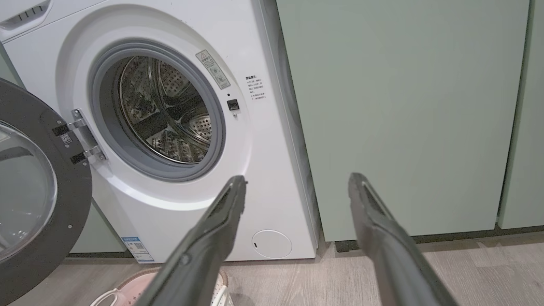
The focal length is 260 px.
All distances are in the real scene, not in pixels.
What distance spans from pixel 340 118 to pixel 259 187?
0.255 m

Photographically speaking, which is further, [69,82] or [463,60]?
[69,82]

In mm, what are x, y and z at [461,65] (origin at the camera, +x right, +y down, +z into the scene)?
(346, -160, 422)

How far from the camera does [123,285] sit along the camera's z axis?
637 mm

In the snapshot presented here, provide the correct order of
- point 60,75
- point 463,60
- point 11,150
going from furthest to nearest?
point 60,75, point 11,150, point 463,60

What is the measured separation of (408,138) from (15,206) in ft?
2.686

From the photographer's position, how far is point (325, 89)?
485mm

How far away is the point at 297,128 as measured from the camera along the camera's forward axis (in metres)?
0.575

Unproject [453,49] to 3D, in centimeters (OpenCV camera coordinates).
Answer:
(32.5, -18.5, 41.2)

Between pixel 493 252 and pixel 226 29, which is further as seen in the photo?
pixel 493 252

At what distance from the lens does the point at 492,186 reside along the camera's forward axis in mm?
520

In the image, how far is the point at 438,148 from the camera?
501 mm

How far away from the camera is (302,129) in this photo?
23.10 inches

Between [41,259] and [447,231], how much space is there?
93.0 centimetres

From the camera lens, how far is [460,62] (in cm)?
42.0

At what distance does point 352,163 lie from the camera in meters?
0.551

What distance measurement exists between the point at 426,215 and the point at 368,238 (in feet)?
2.040

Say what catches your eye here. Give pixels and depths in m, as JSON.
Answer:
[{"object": "washer", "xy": [274, 161], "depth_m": 0.579}]
